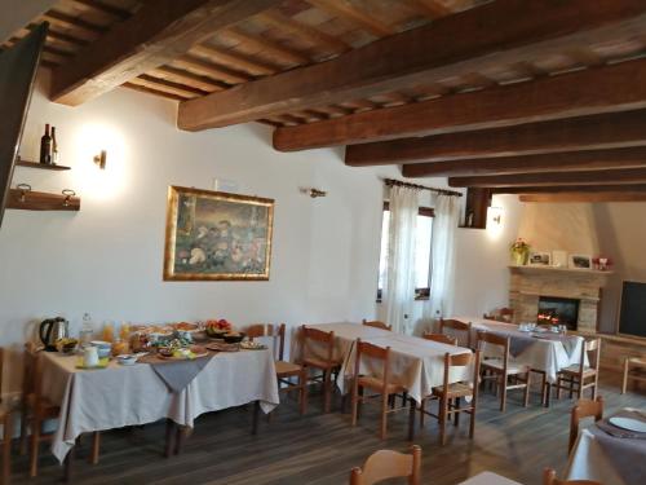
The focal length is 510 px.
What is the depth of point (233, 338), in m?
4.113
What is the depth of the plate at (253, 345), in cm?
403.3
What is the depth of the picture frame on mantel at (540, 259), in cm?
807.0
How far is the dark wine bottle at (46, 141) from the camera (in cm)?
357.4
